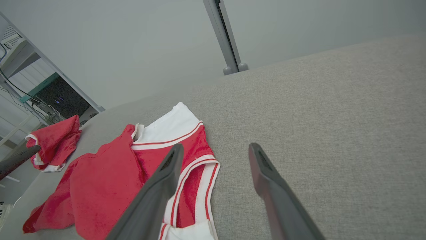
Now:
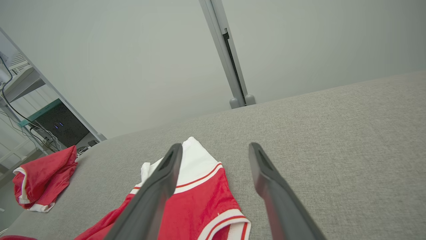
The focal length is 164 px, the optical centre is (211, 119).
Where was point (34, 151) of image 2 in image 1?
[39, 126]
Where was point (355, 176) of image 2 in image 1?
[307, 127]
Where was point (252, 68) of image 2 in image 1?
[244, 35]
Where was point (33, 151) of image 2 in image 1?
[38, 126]
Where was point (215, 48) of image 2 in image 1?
[206, 14]
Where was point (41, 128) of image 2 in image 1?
[43, 103]
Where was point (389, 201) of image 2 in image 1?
[329, 145]
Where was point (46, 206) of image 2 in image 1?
[58, 166]
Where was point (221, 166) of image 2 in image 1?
[201, 123]
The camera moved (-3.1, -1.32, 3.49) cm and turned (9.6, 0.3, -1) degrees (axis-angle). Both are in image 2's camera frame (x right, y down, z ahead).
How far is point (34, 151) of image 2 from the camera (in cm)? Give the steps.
In image 1: (39, 126)
Lens distortion: too large to triangulate
Estimated depth ≈ 186.8 cm
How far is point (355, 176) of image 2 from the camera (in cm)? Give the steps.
In image 1: (307, 127)
Lens distortion: too large to triangulate
Estimated depth ≈ 16.6 cm
